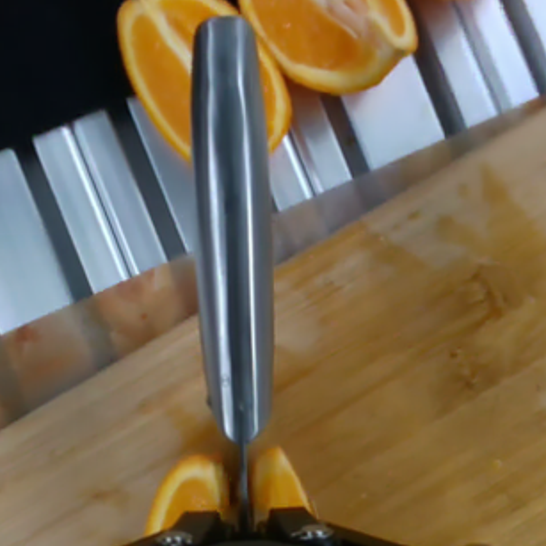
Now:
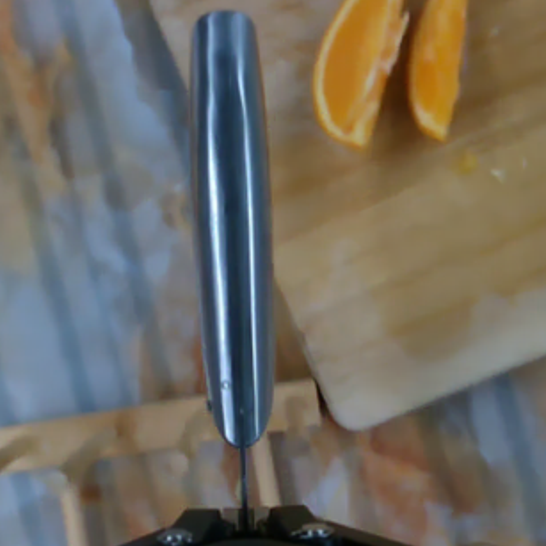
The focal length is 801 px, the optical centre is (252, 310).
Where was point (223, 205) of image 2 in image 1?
moved
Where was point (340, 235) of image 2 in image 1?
out of view
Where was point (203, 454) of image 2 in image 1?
out of view
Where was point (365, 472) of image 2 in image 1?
out of view
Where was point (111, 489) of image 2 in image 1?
out of view
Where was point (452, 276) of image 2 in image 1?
out of view
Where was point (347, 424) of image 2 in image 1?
out of view
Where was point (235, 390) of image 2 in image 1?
moved
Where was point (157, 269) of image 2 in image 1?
out of view
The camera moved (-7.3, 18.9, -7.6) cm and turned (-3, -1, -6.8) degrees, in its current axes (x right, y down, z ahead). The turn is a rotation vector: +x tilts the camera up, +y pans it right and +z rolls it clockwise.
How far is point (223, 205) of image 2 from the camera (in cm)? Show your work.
Match in image 1: it moved, so can't triangulate
Estimated depth ≈ 15.5 cm
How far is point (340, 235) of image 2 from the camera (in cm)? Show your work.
Match in image 1: out of view, so can't triangulate
Estimated depth ≈ 37.7 cm
